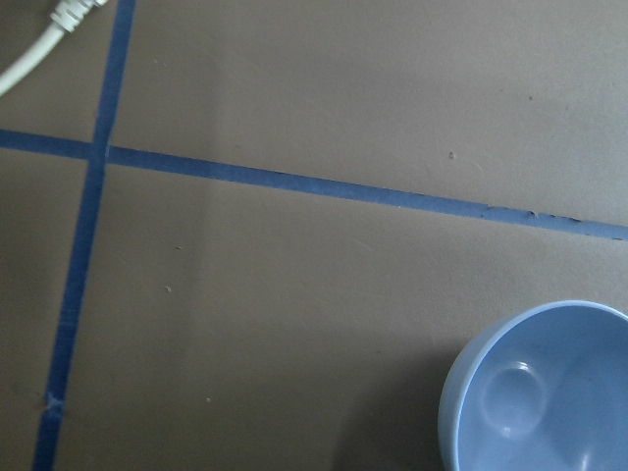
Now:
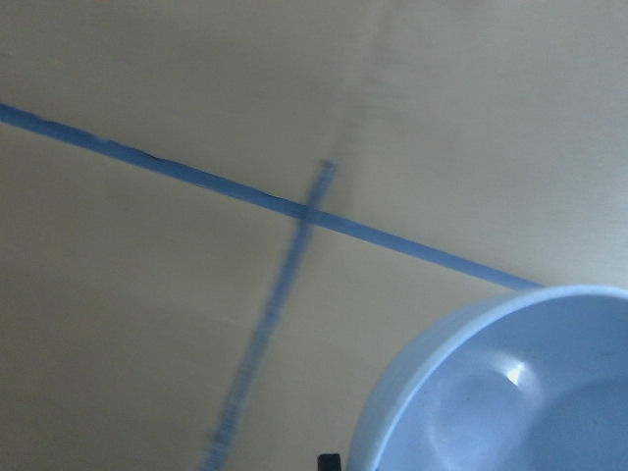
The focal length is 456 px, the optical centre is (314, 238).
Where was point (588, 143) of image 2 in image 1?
out of view
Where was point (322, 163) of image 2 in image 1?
out of view
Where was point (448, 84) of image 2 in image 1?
out of view
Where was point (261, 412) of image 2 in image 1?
out of view
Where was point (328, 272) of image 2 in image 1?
out of view
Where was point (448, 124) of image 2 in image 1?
out of view
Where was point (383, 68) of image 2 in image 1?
out of view
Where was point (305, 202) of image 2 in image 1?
out of view
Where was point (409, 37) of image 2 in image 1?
out of view
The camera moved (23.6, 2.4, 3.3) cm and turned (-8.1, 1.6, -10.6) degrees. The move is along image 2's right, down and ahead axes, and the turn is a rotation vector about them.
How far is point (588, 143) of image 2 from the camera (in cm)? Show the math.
In image 1: out of view, so can't triangulate
Depth ≈ 32.8 cm
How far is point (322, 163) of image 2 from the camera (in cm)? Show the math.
In image 1: out of view, so can't triangulate
Depth ≈ 28.7 cm
